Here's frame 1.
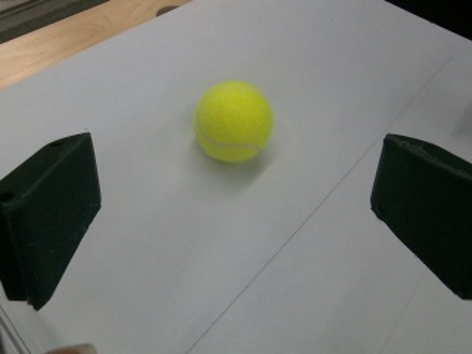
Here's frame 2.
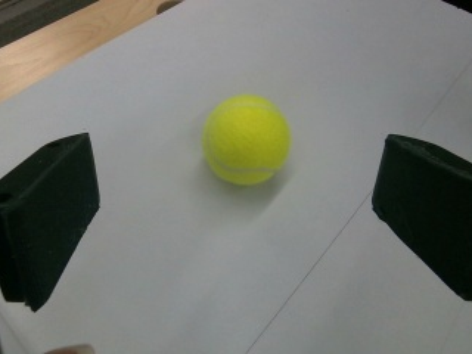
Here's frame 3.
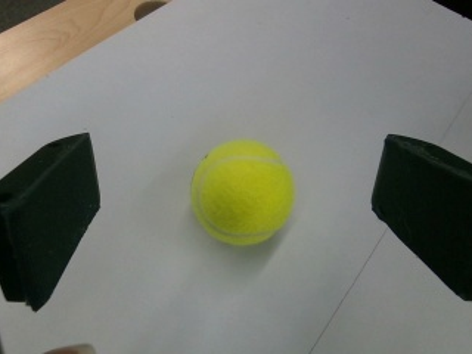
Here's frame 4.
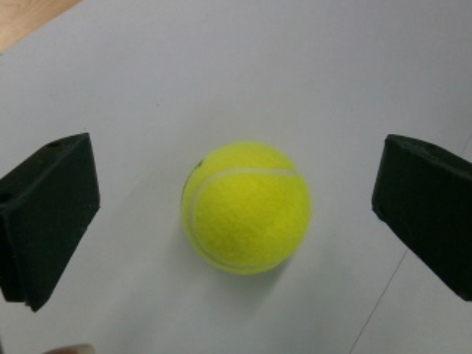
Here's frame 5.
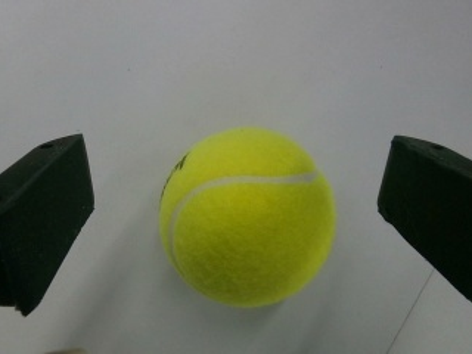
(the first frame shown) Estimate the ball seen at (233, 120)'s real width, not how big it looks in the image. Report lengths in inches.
2.5
